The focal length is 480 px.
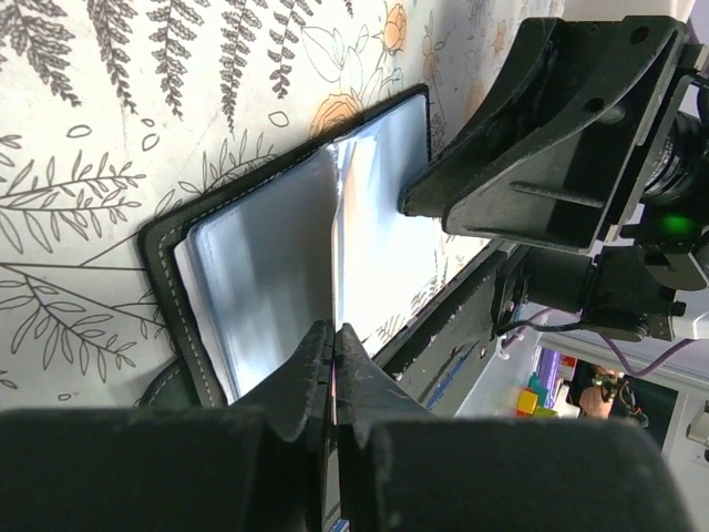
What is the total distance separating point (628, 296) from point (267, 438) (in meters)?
0.477

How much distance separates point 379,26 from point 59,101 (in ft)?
0.411

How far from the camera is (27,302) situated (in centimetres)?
9.4

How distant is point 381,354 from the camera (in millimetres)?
270

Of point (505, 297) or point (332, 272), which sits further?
point (505, 297)

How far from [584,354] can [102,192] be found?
2.996 feet

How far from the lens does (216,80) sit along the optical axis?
121 mm

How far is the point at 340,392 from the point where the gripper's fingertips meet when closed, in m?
0.059

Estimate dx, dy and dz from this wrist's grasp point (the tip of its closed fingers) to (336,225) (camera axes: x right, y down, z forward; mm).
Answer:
(0, -35, 21)

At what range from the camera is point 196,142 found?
12.0cm

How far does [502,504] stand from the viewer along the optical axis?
0.099 ft

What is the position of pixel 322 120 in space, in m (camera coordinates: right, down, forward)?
(-0.011, -0.050, 0.163)

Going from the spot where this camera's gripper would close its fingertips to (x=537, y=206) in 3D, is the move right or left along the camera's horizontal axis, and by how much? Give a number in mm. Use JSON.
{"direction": "right", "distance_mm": 89}

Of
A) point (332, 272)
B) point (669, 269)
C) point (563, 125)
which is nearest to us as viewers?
point (332, 272)

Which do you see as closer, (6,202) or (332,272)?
(6,202)

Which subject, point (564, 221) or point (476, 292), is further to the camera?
point (476, 292)

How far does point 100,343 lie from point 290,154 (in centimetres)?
7.7

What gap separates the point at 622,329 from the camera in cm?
44.4

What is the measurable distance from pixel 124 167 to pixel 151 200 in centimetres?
1.0

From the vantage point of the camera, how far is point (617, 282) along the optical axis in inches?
17.80

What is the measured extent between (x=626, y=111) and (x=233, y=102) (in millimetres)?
169

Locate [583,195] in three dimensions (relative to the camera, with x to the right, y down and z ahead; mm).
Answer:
(103, -32, 217)

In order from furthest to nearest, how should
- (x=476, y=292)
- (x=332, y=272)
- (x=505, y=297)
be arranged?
1. (x=505, y=297)
2. (x=476, y=292)
3. (x=332, y=272)

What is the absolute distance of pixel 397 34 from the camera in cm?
19.2

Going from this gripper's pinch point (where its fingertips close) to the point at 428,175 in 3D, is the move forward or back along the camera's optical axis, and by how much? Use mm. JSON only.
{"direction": "forward", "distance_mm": 67}

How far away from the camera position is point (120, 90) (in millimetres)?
100

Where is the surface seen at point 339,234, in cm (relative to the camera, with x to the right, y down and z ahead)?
(-0.6, -1.2, 17.6)
